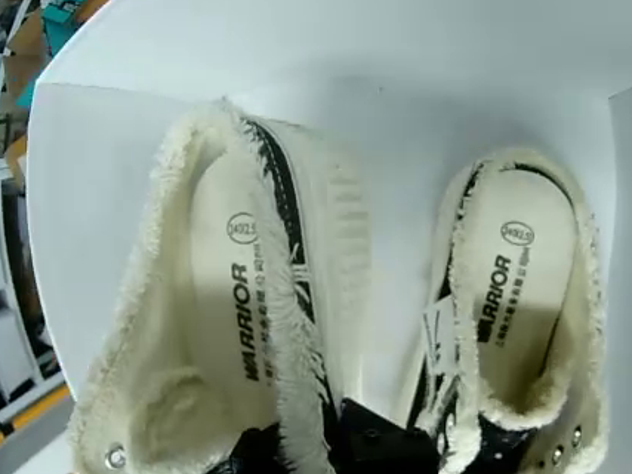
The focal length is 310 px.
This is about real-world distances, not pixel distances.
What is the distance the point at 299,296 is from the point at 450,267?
83 mm

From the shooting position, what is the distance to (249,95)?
0.206 meters

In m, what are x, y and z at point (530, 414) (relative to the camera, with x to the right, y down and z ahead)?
(0.090, 0.069, 0.092)

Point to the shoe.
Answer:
[222,357]

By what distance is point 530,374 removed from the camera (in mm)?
139

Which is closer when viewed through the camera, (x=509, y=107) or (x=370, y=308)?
(x=509, y=107)

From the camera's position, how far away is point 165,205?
106mm

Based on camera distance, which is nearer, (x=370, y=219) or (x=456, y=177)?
(x=456, y=177)

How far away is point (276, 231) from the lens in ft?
0.293

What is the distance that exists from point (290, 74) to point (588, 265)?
207 mm

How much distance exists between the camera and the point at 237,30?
206 millimetres

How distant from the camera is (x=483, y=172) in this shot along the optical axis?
13.2 centimetres

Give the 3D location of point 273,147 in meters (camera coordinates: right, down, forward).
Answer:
(-0.014, -0.029, 0.097)

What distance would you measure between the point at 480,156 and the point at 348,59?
101mm

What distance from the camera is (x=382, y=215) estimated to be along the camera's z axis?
0.610ft

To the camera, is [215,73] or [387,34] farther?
[215,73]

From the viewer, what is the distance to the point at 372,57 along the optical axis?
0.175 metres

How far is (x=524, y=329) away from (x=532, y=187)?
0.257 ft
